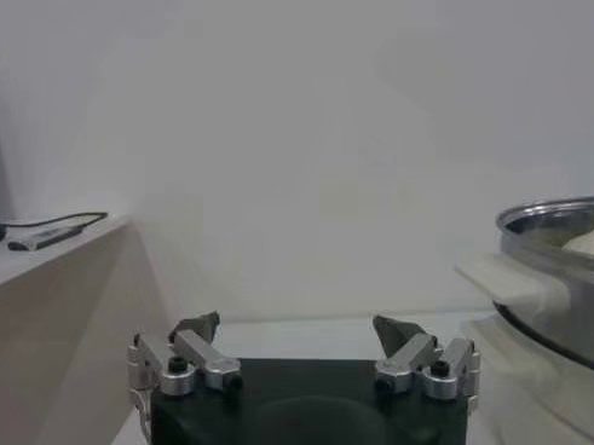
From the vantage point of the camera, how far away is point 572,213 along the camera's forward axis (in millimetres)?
417

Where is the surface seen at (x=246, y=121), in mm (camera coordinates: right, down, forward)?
(-82, -162, 636)

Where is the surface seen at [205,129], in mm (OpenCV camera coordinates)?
(-149, -150, 639)

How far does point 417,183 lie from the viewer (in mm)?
649

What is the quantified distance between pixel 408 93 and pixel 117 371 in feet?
2.31

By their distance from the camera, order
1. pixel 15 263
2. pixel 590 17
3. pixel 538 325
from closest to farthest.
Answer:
pixel 538 325 → pixel 15 263 → pixel 590 17

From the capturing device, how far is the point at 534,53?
612 mm

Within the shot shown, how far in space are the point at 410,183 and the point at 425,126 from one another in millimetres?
91

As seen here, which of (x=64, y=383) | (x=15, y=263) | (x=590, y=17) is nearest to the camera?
(x=15, y=263)

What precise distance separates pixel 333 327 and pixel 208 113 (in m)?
0.40

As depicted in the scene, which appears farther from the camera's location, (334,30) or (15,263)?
(334,30)

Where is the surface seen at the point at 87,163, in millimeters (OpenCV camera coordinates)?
(-352, -99, 654)

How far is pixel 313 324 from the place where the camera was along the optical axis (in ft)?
2.16

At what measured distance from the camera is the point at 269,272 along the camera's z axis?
0.68m

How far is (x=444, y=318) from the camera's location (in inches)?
25.60

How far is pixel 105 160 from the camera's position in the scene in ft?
2.14

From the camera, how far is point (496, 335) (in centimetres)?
34.0

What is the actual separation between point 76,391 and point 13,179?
0.41 meters

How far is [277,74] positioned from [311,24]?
0.292ft

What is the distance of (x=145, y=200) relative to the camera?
0.66 meters

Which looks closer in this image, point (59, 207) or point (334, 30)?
point (334, 30)

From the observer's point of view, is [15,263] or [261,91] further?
[261,91]

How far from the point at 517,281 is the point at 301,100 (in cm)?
43.5
